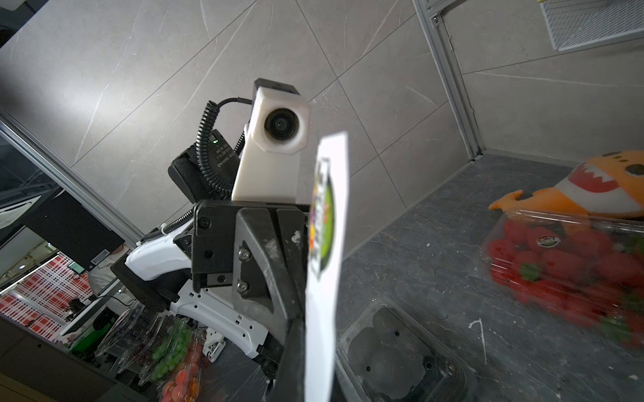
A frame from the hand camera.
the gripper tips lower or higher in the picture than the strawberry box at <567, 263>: lower
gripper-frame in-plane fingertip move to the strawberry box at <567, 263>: 370 millimeters right, then 132 millimeters down
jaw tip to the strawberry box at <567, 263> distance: 439 millimeters
